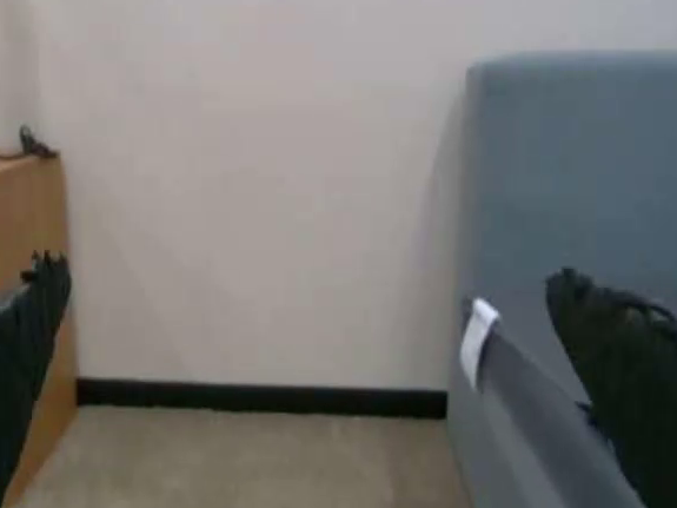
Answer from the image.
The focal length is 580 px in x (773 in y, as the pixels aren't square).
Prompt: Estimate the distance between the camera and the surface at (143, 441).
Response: From the viewpoint of this photo, the surface at (143, 441) is 1124 millimetres away.

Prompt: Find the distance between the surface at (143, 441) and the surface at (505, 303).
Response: The estimated distance from the surface at (505, 303) to the surface at (143, 441) is 725 millimetres.

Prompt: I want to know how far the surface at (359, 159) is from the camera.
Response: The depth of the surface at (359, 159) is 1191 millimetres.

